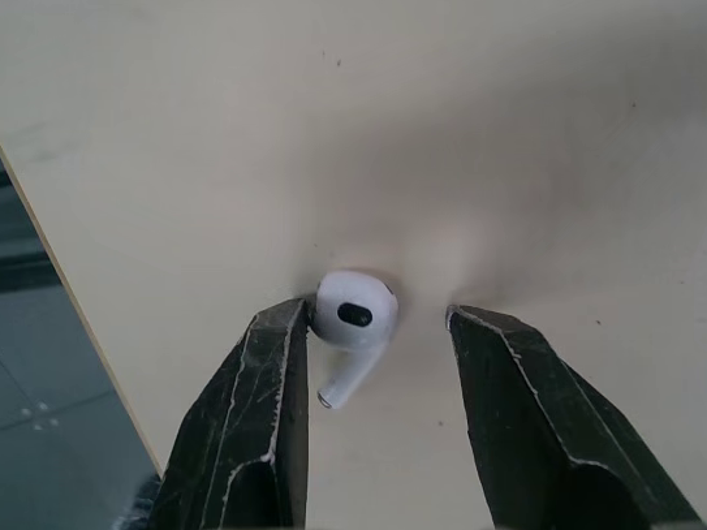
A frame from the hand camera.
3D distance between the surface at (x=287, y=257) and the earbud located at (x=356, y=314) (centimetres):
1.8
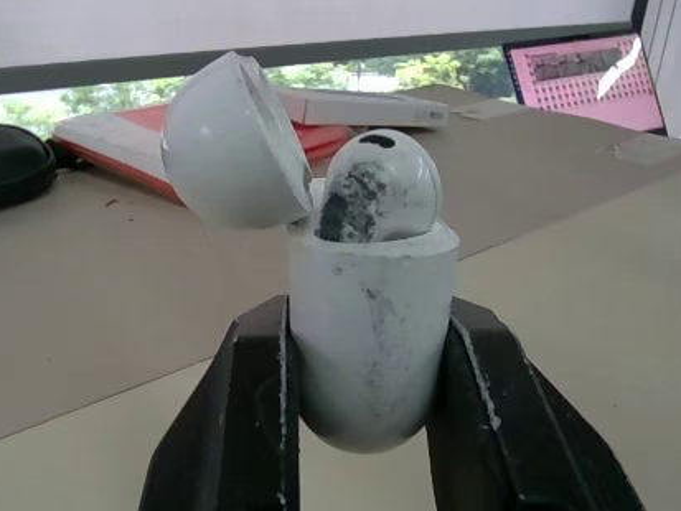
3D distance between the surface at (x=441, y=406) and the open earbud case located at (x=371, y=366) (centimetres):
1.1
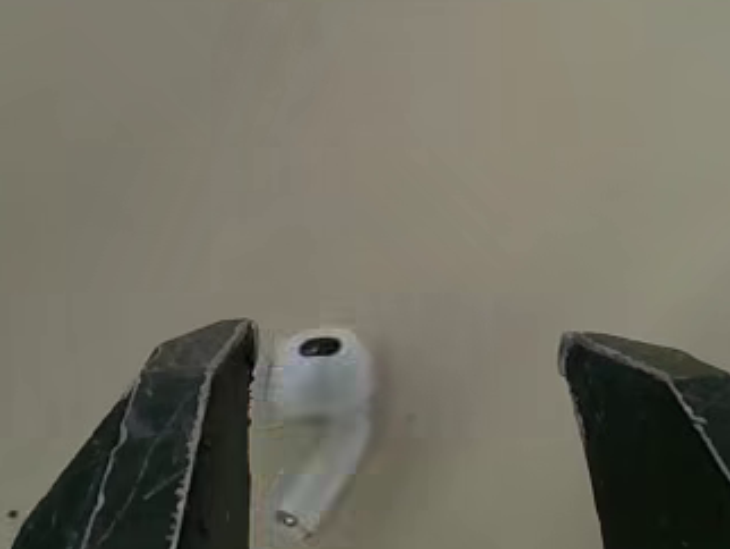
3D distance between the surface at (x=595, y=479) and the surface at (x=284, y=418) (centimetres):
4.4
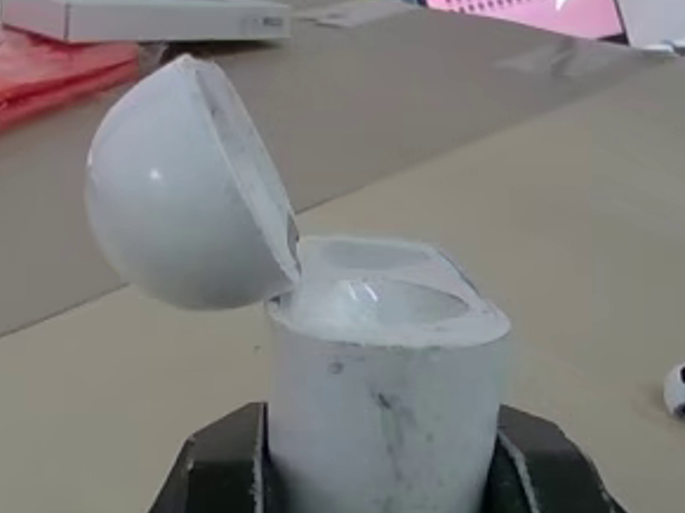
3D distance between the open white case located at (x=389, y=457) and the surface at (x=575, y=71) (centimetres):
55.3
